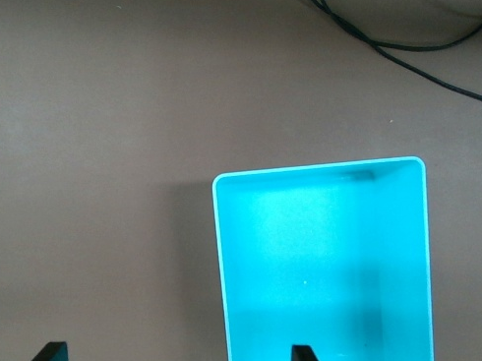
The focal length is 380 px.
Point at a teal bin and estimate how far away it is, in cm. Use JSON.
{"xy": [325, 243], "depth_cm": 52.4}
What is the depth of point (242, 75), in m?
0.51
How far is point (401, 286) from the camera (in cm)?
48.5
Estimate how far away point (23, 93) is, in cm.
49.2
